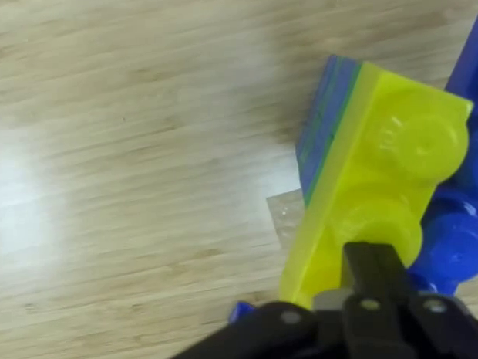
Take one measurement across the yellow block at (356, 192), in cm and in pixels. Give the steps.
Real span ≈ 3.7 cm
Edge pixels: (319, 178), (421, 218)
Span in pixels = √((421 - 319)² + (218 - 178)²) = 110 px
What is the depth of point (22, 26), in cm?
33.2
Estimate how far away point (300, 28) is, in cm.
32.9
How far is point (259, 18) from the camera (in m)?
0.328
